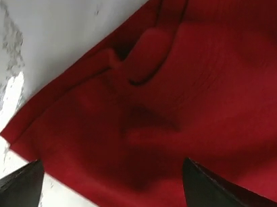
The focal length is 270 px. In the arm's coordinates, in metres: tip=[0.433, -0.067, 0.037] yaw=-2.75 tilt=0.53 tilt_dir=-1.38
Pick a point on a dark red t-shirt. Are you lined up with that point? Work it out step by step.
Dark red t-shirt: pixel (229, 87)
Going straight down, the gripper lands at: (104, 147)
Error right in the picture ≈ 0.070 m
Error up in the picture ≈ 0.039 m
Picture right, in the arm's axes = (cos(yaw), sin(yaw)) = (cos(-2.75), sin(-2.75)) = (-0.924, -0.382)
Picture up, in the arm's axes = (-sin(yaw), cos(yaw)) = (0.382, -0.924)
Move = error right * picture right + error up * picture up = 0.070 * (-0.924, -0.382) + 0.039 * (0.382, -0.924) = (-0.050, -0.063) m
Target = tip + move = (0.433, -0.067) + (-0.050, -0.063) = (0.383, -0.130) m
Distance to move = sqrt((-0.050)^2 + (-0.063)^2) = 0.080 m
Lined up (within 0.02 m)? 0.080 >= 0.02, so no
